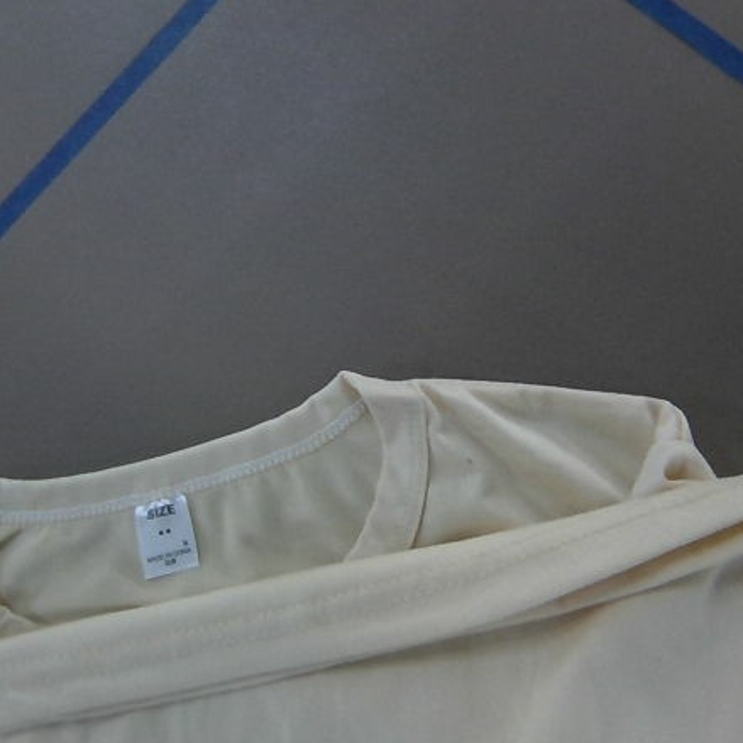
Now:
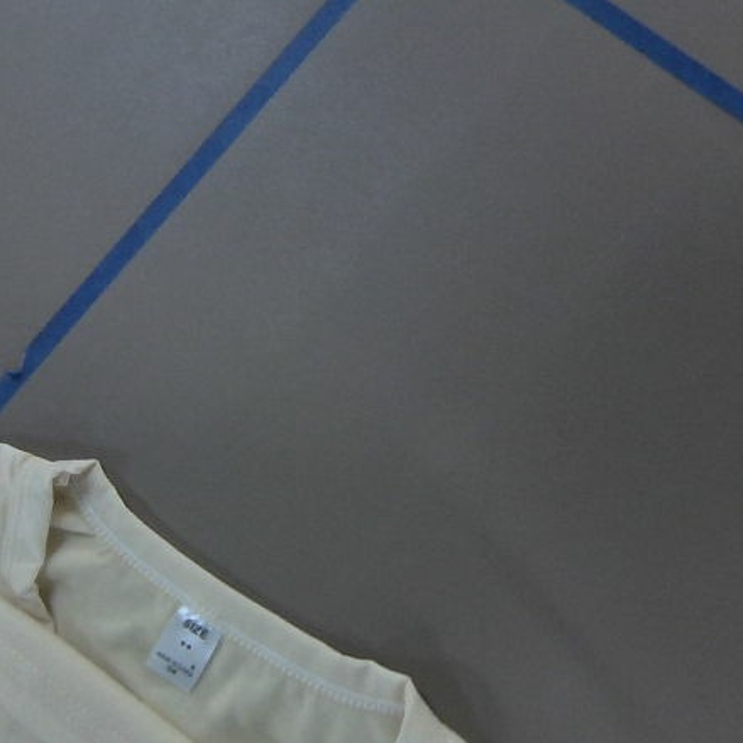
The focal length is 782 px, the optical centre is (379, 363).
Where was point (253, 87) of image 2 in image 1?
[187, 1]
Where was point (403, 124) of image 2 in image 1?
[344, 42]
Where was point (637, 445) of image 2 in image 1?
[574, 378]
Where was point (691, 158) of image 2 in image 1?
[639, 83]
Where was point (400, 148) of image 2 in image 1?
[339, 67]
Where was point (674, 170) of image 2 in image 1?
[621, 95]
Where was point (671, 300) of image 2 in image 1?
[613, 229]
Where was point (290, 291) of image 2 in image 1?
[220, 215]
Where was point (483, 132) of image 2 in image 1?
[426, 53]
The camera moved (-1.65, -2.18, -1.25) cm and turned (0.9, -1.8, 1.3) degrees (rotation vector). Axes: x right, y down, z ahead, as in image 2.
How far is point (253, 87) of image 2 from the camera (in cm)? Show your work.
In image 1: (187, 1)
Lens distortion: small
Corrected for the turn = (187, 1) rotated by (-0.9, 1.8, -1.3) degrees = (206, 22)
Shift in y = 22 - 87 = -65 px
Pixels from centre = 22 - 363 = -341 px
Depth = (focal length × move down - pixels from centre × move ahead) / shift = (782 × (-2.18) - (-341) × (-1.25)) / (-65) = (-1704.76 - 426.25) / (-65) = -2131.01 / (-65) = 32.8 cm
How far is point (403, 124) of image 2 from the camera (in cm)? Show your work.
In image 1: (344, 42)
Lens distortion: small
Corrected for the turn = (344, 42) rotated by (-0.9, 1.8, -1.3) degrees = (362, 57)
Shift in y = 57 - 124 = -67 px
Pixels from centre = 57 - 363 = -306 px
Depth = (focal length × move down - pixels from centre × move ahead) / shift = (782 × (-2.18) - (-306) × (-1.25)) / (-67) = (-1704.76 - 382.5) / (-67) = -2087.26 / (-67) = 31.2 cm
